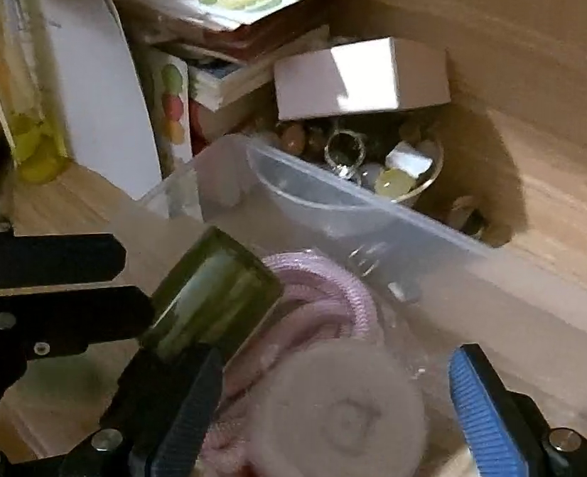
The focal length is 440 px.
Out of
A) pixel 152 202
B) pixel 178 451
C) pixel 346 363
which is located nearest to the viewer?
pixel 178 451

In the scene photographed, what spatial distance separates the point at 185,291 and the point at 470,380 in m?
0.10

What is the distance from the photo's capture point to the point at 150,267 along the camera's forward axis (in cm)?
19.4

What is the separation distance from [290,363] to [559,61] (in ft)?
0.64

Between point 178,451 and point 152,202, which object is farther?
point 152,202

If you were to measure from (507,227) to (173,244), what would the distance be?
20.3 centimetres

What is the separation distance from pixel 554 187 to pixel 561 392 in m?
0.12

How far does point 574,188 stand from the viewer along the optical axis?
0.705 ft

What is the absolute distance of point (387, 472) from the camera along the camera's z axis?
13.2 centimetres

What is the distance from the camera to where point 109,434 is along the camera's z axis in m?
0.07

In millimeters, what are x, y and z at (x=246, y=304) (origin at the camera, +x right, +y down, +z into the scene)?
(-17, 24, 157)

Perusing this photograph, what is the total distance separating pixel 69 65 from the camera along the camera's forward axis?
241mm

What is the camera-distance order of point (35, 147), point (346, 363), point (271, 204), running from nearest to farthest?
1. point (346, 363)
2. point (271, 204)
3. point (35, 147)

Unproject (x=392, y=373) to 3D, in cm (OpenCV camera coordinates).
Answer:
(3.5, 4.9, 15.1)

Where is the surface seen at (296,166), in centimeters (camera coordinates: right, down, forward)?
(0.1, -3.2, 19.4)

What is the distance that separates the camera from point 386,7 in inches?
8.80

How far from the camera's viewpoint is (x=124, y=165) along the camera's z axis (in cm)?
27.1

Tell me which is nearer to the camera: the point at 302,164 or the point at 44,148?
the point at 302,164

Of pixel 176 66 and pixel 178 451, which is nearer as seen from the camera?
pixel 178 451

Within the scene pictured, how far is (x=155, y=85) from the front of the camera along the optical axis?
220 millimetres

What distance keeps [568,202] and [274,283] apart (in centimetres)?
18.5

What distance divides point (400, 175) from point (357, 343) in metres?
0.10

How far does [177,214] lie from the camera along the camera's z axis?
0.20 m
